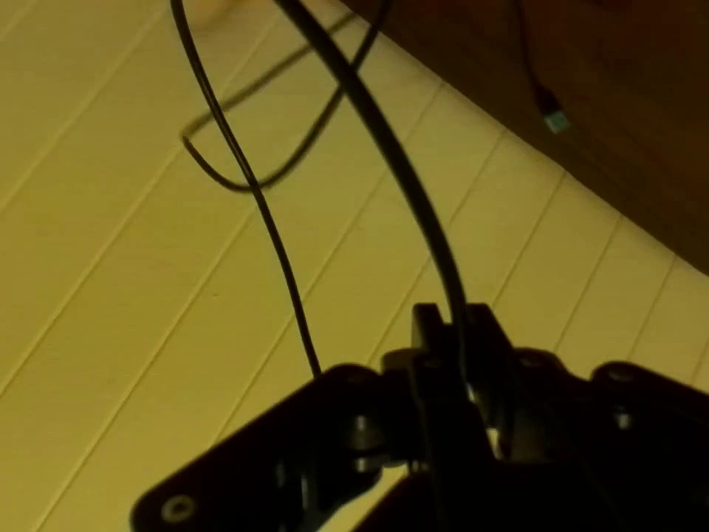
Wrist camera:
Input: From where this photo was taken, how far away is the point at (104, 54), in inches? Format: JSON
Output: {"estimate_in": 18.2}
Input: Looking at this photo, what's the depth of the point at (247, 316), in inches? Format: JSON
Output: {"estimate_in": 18.6}
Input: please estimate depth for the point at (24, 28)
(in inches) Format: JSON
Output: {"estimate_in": 17.7}
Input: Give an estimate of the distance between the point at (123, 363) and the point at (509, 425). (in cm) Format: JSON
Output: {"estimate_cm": 38.9}
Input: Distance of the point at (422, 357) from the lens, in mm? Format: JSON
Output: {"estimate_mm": 132}
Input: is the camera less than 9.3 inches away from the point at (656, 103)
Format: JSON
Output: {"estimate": false}
